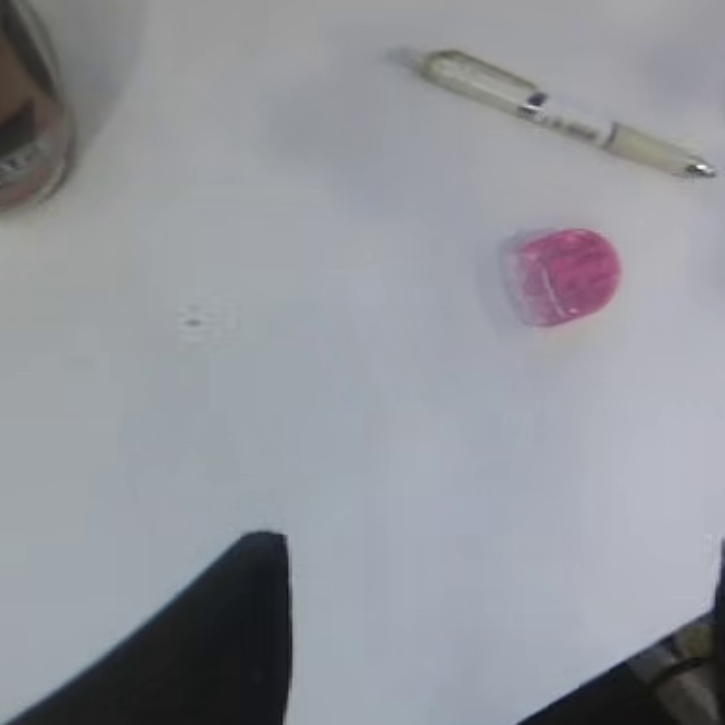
**Shift needed to aim at the silver-and-white clicker pen at (462, 74), excluding any forward motion?
1: 1 centimeter to the left; 4 centimeters down
2: 1 centimeter to the left; 4 centimeters up**
2

**How far is the fingertip position from the pink pencil sharpener?
1: 27 centimeters
2: 44 centimeters**
1

**Would the hand remain short of the silver-and-white clicker pen at (462, 74) following a 70 centimeters forward move along its axis?
1: Yes
2: No**
2

